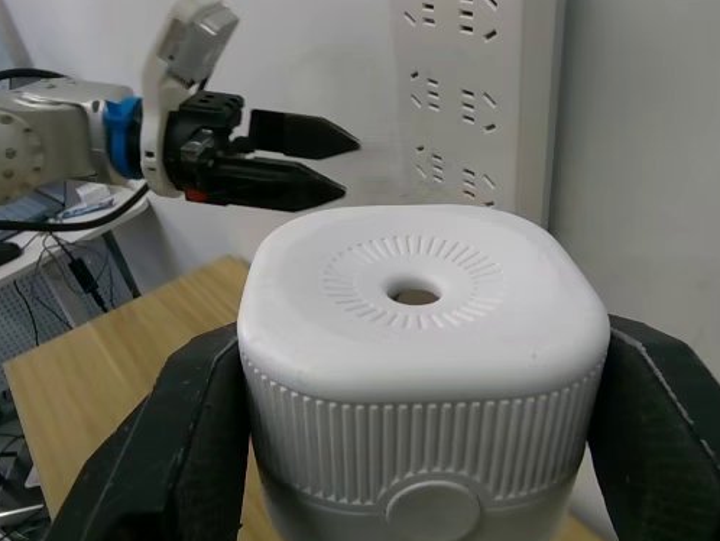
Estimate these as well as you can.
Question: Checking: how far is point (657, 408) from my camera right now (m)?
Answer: 0.070 metres.

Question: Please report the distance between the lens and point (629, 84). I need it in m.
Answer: 0.232 metres.

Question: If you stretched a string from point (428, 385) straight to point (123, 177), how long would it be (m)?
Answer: 0.331 metres.

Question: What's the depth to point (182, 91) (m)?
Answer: 0.321 metres.

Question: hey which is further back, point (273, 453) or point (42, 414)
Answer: Point (42, 414).

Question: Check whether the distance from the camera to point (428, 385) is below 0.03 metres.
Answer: No.

